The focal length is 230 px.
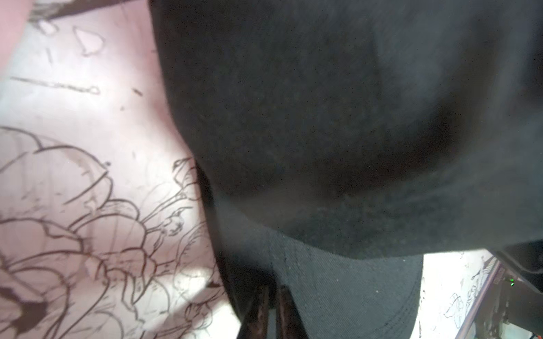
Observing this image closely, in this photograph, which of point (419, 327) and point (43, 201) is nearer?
point (43, 201)

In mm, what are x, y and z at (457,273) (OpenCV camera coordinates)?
(223, 117, 275)

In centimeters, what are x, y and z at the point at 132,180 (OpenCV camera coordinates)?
(-4.7, 0.4, 7.9)

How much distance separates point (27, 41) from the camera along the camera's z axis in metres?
0.06

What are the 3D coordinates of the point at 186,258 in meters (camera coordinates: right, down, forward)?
(-0.033, 0.033, 0.092)

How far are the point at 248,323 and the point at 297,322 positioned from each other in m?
0.02

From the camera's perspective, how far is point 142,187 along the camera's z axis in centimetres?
8.1

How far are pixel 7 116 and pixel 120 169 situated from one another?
0.03m

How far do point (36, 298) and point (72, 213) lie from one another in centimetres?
2.4

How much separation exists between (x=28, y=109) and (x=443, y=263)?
1.086 ft

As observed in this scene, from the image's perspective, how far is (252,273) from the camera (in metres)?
0.10

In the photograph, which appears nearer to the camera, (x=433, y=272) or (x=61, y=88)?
(x=61, y=88)

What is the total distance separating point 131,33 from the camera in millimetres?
76

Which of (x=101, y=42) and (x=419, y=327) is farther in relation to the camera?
(x=419, y=327)

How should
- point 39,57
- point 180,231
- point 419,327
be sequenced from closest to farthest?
point 39,57 < point 180,231 < point 419,327

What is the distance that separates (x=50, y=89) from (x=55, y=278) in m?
0.05

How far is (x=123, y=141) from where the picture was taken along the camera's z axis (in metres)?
0.08

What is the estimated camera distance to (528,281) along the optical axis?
0.469ft

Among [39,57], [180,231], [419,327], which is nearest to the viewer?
[39,57]

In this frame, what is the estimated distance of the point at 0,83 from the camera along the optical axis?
61 mm

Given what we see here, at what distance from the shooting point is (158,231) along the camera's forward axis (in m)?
0.09

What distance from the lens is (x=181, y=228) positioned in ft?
0.29
